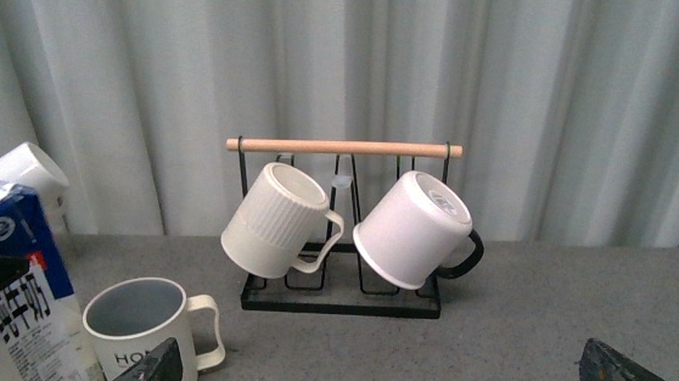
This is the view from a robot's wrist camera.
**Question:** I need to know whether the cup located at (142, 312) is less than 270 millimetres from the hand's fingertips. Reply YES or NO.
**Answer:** NO

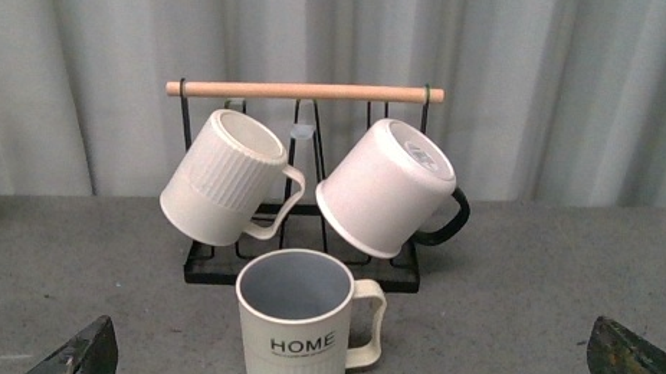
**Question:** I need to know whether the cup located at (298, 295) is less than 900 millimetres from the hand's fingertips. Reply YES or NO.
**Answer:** YES

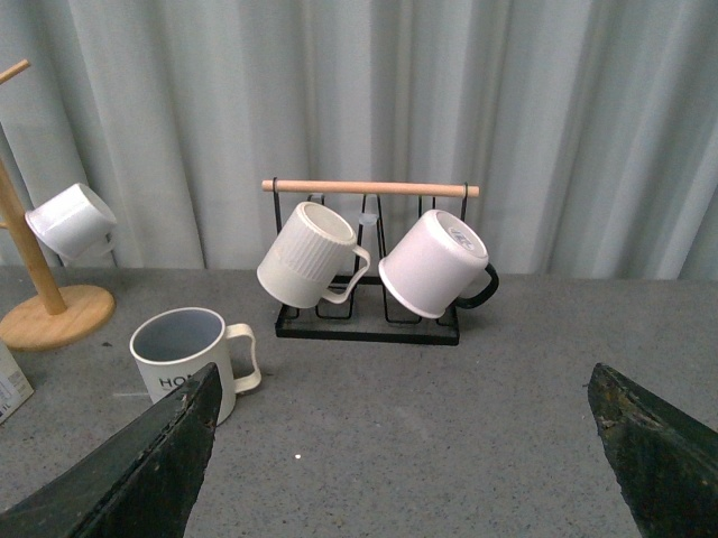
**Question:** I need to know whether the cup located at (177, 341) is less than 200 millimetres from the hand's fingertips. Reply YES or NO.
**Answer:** NO

